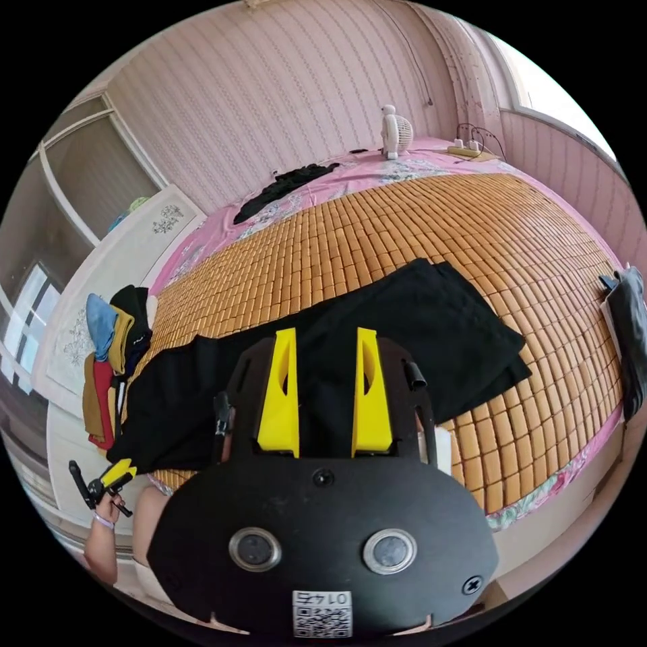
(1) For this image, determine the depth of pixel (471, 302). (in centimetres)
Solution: 22.2cm
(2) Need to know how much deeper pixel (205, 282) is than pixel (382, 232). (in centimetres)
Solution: 21.1cm
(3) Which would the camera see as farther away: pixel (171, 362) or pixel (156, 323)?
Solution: Pixel (156, 323)
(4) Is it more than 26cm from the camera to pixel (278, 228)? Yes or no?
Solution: Yes
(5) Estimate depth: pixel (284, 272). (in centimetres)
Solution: 42.9cm
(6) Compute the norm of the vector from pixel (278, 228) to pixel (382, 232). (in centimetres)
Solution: 38.8cm
